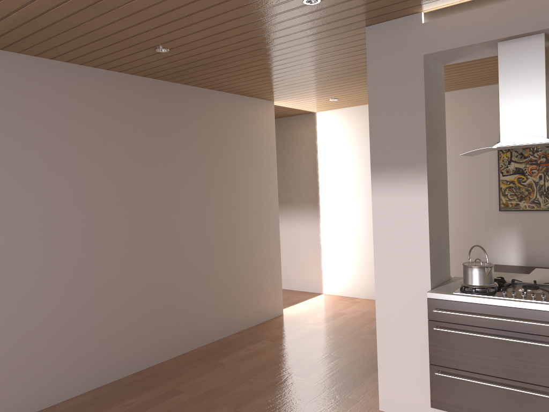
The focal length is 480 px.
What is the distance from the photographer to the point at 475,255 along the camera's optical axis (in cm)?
575

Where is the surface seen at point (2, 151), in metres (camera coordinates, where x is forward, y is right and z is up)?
(3.44, -1.97, 0.39)

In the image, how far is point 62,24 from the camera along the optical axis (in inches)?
117

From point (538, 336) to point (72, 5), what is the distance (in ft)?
10.6

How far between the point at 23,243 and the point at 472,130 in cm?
490

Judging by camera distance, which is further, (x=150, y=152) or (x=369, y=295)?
(x=369, y=295)

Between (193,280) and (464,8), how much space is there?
3430 mm

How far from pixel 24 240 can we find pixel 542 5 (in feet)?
12.3

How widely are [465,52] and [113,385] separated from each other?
3.74 metres

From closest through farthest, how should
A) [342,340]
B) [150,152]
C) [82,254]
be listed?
[82,254] → [150,152] → [342,340]

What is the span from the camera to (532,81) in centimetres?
275

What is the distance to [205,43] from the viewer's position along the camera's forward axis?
349 cm

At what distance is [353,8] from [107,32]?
63.8 inches

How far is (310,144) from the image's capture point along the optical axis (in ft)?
23.4

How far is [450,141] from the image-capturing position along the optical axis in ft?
19.2

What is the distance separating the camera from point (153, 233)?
449cm

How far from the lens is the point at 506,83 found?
2.84m

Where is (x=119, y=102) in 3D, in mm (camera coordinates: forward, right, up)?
(4210, -1374, 919)

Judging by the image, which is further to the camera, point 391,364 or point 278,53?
point 278,53

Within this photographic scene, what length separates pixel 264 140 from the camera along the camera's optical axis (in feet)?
19.1

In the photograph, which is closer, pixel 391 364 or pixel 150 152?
pixel 391 364

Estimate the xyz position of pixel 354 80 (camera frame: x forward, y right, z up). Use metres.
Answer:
(4.95, 0.83, 1.31)

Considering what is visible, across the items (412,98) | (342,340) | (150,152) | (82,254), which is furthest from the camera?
(342,340)
